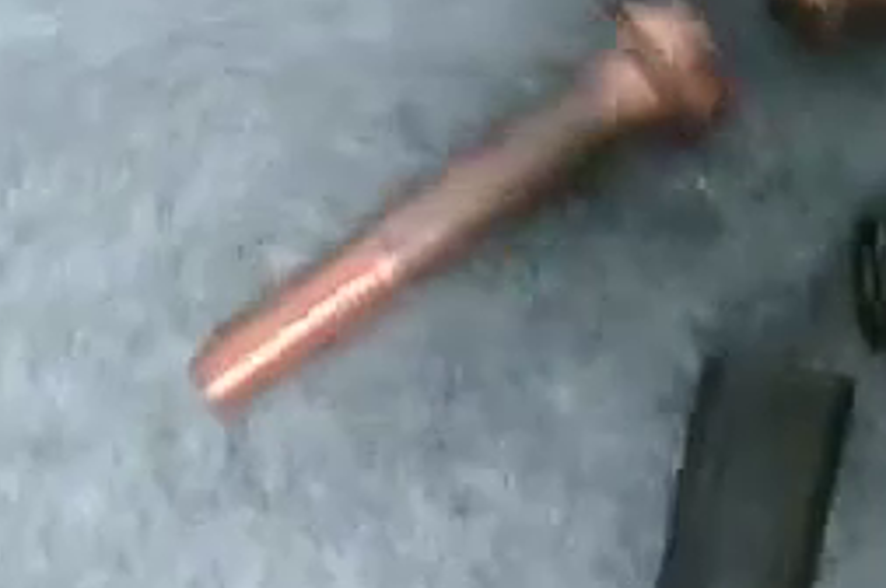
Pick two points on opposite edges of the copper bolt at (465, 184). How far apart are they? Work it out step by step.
Physical size ≈ 7.2 cm
Opposite edges: (203, 346), (708, 36)
Size in the image = √((708 - 203)² + (346 - 36)²) = 593 px
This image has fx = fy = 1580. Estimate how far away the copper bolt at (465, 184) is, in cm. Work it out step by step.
Depth = focal length · physical size / size in the image = 1580 · 7.2 / 593 = 19.2 cm
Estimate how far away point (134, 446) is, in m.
0.206
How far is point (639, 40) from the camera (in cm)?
18.1
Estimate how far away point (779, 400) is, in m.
0.179
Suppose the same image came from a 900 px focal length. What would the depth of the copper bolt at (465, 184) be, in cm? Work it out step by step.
Depth = focal length · physical size / size in the image = 900 · 7.2 / 593 = 10.9 cm
